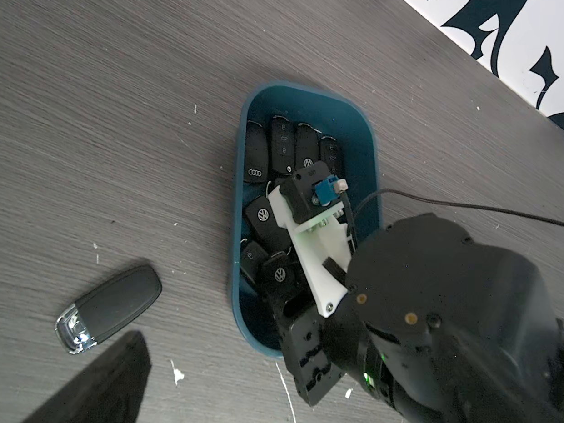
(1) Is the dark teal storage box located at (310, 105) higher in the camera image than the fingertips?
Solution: Yes.
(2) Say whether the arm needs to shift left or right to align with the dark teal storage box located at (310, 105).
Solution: Right.
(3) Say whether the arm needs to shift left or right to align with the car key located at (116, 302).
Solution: Left.
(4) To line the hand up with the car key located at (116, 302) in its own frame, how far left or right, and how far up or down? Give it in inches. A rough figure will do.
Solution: Left 6 inches, down 5 inches.
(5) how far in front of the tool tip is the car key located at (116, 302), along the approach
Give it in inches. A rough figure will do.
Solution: 5 inches.
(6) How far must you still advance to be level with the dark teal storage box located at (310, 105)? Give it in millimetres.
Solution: 300 millimetres.
